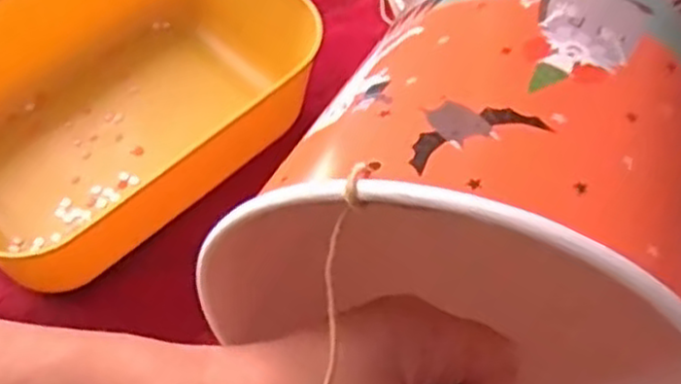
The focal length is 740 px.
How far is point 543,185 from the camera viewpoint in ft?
0.63

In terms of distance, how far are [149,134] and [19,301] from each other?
11.1 centimetres

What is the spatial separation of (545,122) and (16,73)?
0.29 m

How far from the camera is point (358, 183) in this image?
0.18m

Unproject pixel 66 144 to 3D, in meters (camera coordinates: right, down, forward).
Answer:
(-0.146, -0.025, 0.379)

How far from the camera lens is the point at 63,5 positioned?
377mm

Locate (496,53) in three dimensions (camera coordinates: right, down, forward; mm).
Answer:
(44, -40, 232)

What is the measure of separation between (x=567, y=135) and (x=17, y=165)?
0.919ft

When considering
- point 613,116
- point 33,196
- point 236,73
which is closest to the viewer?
point 613,116

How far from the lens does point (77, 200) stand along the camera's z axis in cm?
35.9

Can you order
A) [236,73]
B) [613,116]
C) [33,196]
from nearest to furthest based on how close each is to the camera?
[613,116] < [33,196] < [236,73]

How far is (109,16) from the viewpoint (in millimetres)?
398

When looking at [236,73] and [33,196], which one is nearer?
[33,196]

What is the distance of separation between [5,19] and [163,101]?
8.8 centimetres

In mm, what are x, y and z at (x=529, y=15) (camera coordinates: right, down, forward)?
(57, -54, 247)

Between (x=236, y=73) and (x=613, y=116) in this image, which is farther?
(x=236, y=73)

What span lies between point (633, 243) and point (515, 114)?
0.150 feet

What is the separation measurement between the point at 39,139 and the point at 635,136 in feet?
0.96

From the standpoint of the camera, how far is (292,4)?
357mm

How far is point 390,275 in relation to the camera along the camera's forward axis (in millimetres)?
270

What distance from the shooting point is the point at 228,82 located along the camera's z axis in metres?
0.40

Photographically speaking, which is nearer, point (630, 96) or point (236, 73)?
point (630, 96)

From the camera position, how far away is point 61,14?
0.38 meters
